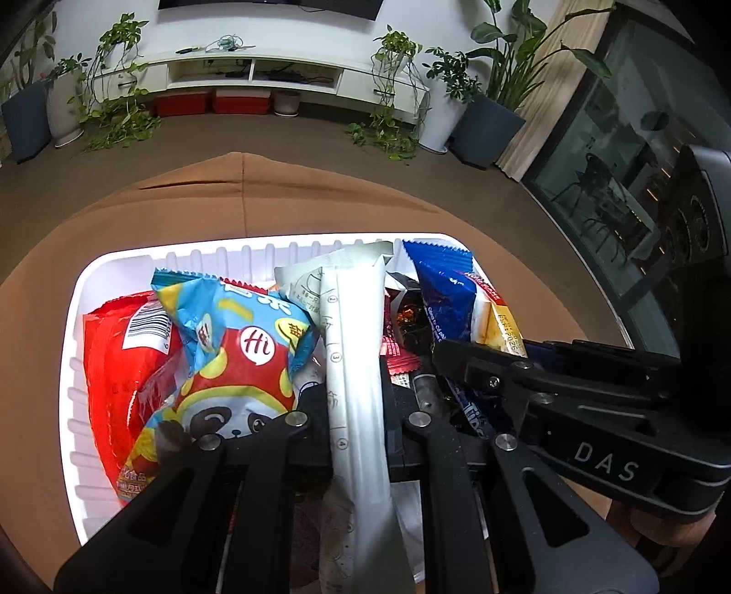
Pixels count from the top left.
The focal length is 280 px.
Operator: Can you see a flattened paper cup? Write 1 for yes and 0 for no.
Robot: 0
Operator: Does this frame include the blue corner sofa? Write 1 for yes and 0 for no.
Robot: 0
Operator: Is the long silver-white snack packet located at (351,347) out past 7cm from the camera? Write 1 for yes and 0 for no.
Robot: 1
